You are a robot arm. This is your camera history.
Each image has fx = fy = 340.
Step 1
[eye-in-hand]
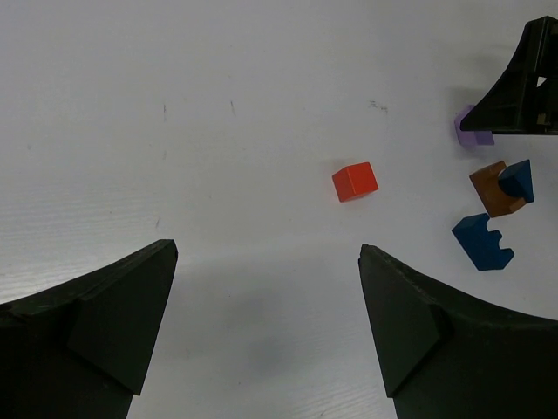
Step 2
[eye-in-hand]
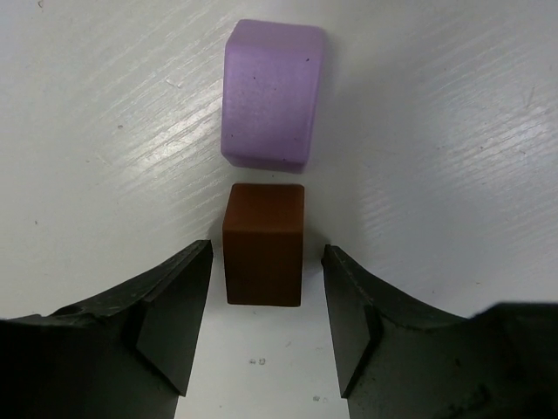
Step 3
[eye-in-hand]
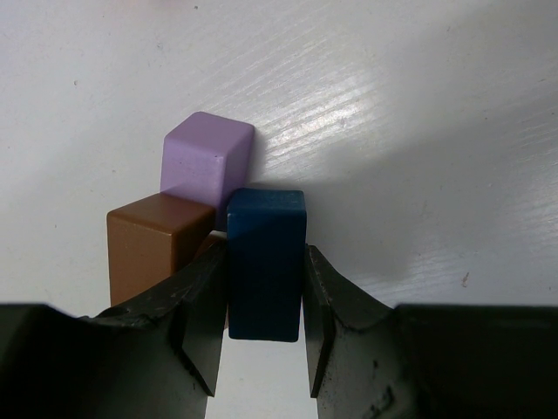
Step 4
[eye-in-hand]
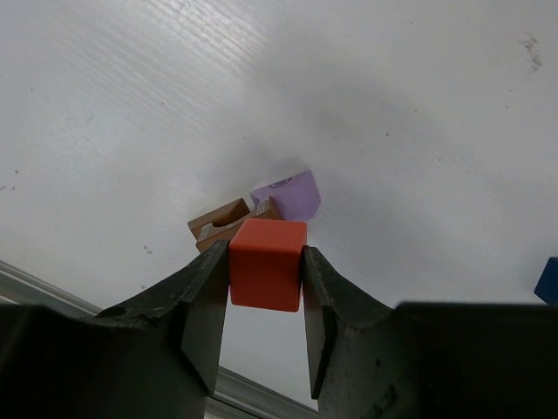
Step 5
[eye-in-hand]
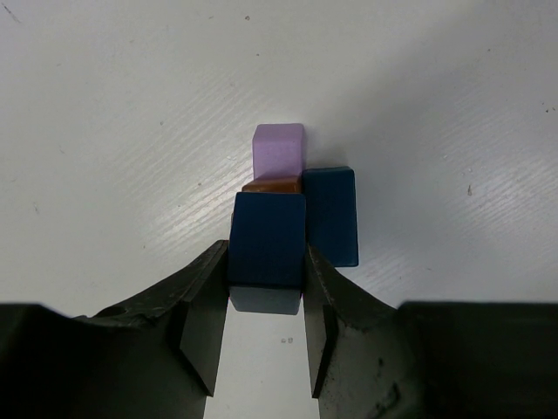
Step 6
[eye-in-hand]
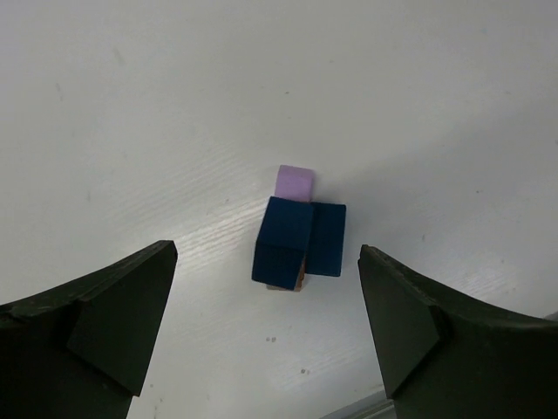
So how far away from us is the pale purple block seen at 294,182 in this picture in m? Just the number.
0.286
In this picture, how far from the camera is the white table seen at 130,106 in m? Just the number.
0.313
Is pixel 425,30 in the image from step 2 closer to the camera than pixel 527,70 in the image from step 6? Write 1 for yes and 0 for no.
1
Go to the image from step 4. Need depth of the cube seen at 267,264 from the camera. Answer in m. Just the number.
0.136
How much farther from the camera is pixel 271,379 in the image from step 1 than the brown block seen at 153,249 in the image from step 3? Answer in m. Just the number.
0.170
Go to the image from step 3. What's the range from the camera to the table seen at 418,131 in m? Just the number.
0.131
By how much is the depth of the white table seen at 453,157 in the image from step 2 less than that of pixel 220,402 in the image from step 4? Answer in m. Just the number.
0.249
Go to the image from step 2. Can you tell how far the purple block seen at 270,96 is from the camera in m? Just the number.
0.105
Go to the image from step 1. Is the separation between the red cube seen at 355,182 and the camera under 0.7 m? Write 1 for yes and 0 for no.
1
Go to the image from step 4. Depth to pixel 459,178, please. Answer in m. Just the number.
0.281
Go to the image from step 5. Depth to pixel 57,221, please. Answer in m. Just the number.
0.255
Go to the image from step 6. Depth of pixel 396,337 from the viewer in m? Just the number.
0.102
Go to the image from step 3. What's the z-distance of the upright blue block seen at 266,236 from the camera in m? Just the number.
0.128
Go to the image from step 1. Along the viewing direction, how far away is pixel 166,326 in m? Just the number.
0.272
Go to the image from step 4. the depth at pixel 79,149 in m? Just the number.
0.264
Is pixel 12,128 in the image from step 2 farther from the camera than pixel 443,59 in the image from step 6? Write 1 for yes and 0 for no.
0
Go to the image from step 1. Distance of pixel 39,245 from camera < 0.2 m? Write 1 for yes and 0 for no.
0
